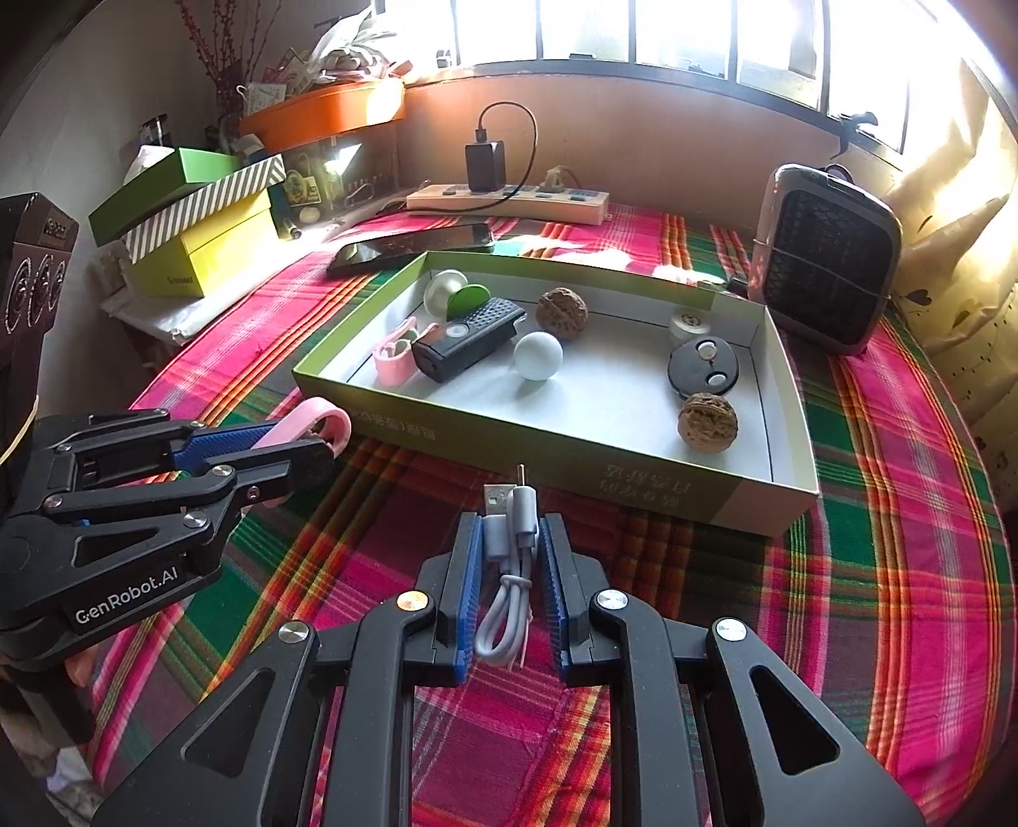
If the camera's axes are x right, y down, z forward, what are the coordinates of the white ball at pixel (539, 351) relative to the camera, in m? [0.017, -0.039, 0.198]
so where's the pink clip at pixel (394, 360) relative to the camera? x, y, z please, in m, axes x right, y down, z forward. [-0.059, -0.036, 0.202]
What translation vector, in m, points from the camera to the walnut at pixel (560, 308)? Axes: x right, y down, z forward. [0.032, -0.069, 0.219]
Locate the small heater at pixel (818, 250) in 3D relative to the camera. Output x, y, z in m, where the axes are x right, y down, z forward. [0.220, -0.124, 0.189]
